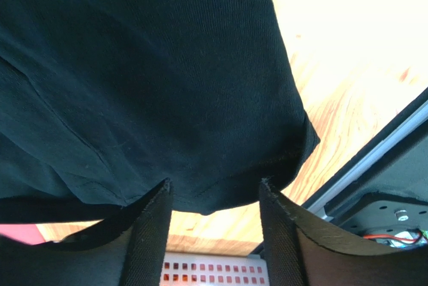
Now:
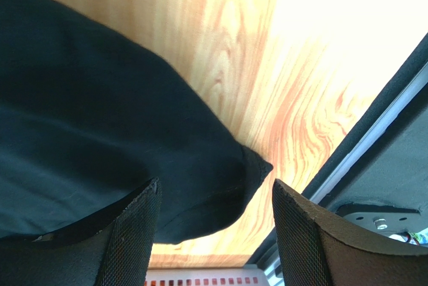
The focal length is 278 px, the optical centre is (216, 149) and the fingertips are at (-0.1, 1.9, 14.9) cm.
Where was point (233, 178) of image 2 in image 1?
[281, 148]
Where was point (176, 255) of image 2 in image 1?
[185, 236]
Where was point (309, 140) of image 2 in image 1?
[360, 116]
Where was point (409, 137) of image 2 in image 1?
out of view
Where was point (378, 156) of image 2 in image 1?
[418, 142]
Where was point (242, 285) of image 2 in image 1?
[246, 273]
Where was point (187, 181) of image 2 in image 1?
[236, 145]
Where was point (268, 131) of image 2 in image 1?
[326, 100]
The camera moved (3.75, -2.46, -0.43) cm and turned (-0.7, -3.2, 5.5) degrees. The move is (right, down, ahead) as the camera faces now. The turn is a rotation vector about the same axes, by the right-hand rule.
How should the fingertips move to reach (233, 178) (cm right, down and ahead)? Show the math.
In image 1: (281, 148)
Lens distortion: small
Without the rotation = (281, 148) rotated by (0.7, 3.2, -5.5) degrees = (297, 137)
Disparity in x = 297 - 233 = 64 px
Pixels from centre = 297 - 216 = 81 px
Depth = (focal length * move right - pixels from centre * move ahead) / disparity = (278 * 3.75 - 81 * (-0.43)) / 64 = (1042.5 - (-34.83)) / 64 = 1077.33 / 64 = 16.8 cm
Right of the camera = (x - centre x) * depth / focal length = (233 - 216) * 16.8 / 278 = 1.0 cm
Down from the camera = (y - centre y) * depth / focal length = (178 - 149) * 16.8 / 278 = 1.8 cm
Offset = (right, down, depth) - fingertips = (1.0, 1.8, 16.8) - (-0.1, 1.9, 14.9) = (1.1, -0.1, 1.9) cm
Between the fingers? maybe
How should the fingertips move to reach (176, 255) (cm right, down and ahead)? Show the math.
In image 1: (185, 236)
Lens distortion: small
Without the rotation = (185, 236) rotated by (0.7, 3.2, -5.5) degrees = (209, 234)
Disparity in x = 209 - 176 = 33 px
Pixels from centre = 209 - 216 = -7 px
Depth = (focal length * move right - pixels from centre * move ahead) / disparity = (278 * 3.75 - (-7) * (-0.43)) / 33 = (1042.5 - 3.01) / 33 = 1039.49 / 33 = 31.5 cm
Right of the camera = (x - centre x) * depth / focal length = (176 - 216) * 31.5 / 278 = -4.5 cm
Down from the camera = (y - centre y) * depth / focal length = (255 - 149) * 31.5 / 278 = 12.0 cm
Offset = (right, down, depth) - fingertips = (-4.5, 12.0, 31.5) - (-0.1, 1.9, 14.9) = (-4.4, 10.1, 16.6) cm
Between the fingers? no
